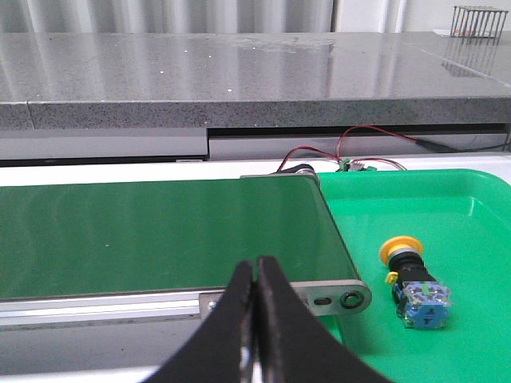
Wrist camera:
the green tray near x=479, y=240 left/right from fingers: 22.3 centimetres to the right
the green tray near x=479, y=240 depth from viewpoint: 39.3 centimetres
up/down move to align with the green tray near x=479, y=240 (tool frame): 12.1 centimetres down
